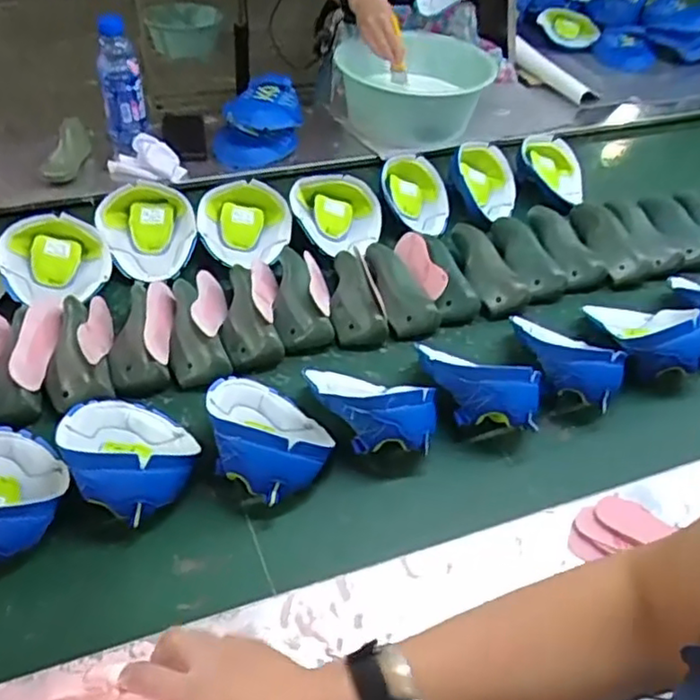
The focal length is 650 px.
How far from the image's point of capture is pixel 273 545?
26.05 inches

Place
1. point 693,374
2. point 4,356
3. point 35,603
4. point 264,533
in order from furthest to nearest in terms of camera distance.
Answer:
1. point 693,374
2. point 4,356
3. point 264,533
4. point 35,603

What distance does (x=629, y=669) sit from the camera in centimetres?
39.4

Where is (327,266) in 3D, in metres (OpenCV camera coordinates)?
(-0.036, -0.129, 1.013)

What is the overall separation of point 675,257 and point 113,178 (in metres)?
0.971

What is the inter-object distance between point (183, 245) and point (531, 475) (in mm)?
603

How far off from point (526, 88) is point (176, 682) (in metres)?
1.560

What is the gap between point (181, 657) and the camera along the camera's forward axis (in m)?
0.436

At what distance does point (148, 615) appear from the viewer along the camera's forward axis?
580 millimetres

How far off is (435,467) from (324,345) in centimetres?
23.2

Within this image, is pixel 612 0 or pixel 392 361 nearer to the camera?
pixel 392 361

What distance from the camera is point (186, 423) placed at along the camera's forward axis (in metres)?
0.770

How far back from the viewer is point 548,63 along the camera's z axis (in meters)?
1.725

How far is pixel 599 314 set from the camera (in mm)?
961

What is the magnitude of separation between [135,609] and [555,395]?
0.551 m

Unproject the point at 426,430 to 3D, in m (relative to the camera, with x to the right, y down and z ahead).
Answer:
(0.085, 0.089, 0.723)

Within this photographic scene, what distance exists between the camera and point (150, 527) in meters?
0.651

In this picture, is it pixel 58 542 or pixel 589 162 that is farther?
pixel 589 162

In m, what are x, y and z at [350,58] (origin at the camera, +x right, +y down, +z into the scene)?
(0.000, -0.583, 1.332)

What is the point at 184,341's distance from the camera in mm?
829

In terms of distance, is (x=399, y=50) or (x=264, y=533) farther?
(x=399, y=50)

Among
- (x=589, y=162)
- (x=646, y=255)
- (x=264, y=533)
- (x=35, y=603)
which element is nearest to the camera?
(x=35, y=603)

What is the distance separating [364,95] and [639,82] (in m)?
0.827
